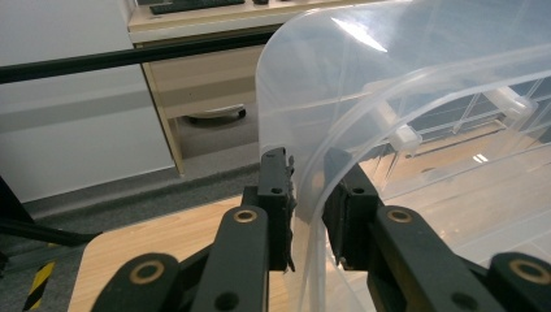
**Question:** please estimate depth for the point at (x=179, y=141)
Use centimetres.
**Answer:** roughly 175.4 cm

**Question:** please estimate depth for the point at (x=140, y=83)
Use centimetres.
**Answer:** roughly 117.9 cm

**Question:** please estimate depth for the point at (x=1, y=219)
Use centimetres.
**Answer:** roughly 98.8 cm

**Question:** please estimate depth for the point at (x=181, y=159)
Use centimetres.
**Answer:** roughly 146.8 cm

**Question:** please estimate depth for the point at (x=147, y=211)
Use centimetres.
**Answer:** roughly 128.9 cm

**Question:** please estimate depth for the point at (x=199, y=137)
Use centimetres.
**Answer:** roughly 177.8 cm

